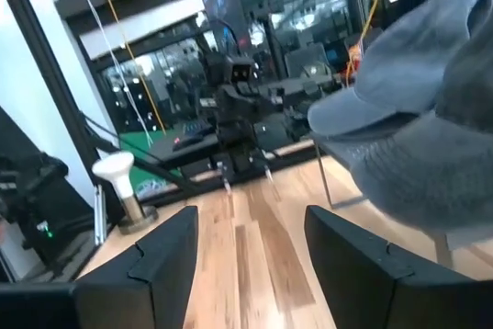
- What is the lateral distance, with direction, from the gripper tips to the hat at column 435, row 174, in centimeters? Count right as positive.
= +11.7
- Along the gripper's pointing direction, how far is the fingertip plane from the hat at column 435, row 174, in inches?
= 2.8
